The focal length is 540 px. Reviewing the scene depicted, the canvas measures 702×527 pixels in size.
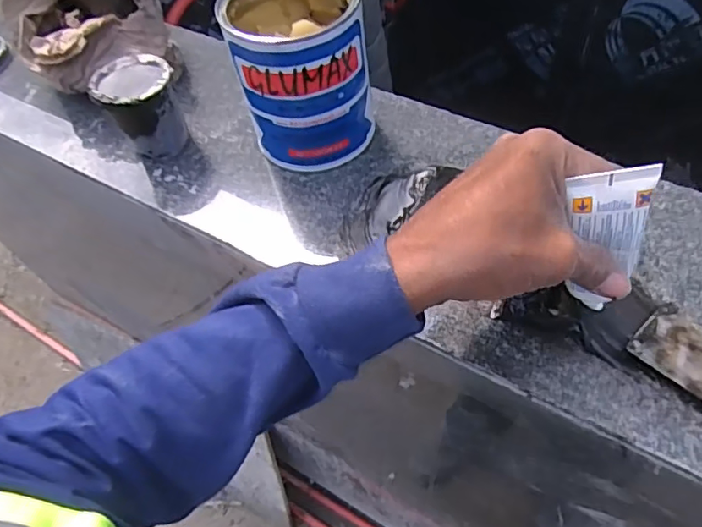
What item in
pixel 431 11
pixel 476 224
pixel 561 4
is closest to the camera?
pixel 476 224

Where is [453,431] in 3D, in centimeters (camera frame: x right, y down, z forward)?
(27.0, 44.0, 141.9)

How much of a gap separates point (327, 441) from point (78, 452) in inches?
46.36

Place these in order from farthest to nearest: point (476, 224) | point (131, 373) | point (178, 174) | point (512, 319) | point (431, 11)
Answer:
point (431, 11) > point (178, 174) > point (512, 319) > point (131, 373) > point (476, 224)

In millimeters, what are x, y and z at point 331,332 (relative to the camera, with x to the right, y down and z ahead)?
(-9, 33, 258)

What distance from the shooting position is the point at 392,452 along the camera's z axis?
142.6cm

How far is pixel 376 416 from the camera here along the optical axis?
1433 mm

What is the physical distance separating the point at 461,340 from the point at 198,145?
0.294m

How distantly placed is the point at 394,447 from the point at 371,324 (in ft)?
4.117

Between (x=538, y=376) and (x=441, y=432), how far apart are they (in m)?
1.163

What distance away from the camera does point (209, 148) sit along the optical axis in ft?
1.584

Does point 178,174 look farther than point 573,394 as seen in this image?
Yes

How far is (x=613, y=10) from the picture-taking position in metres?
1.474

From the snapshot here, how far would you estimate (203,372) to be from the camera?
0.289 metres

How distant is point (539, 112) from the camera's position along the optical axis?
1.853 meters

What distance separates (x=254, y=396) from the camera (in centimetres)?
28.7

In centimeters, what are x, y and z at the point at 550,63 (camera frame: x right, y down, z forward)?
(65.0, -65.4, 172.5)

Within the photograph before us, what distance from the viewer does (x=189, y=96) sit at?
0.530 metres

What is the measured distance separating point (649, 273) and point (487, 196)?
0.179 meters

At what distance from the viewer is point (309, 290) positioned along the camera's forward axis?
0.882 ft

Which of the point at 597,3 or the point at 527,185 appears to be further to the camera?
the point at 597,3

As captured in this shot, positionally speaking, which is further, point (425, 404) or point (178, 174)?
point (425, 404)

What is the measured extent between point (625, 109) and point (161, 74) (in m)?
1.605
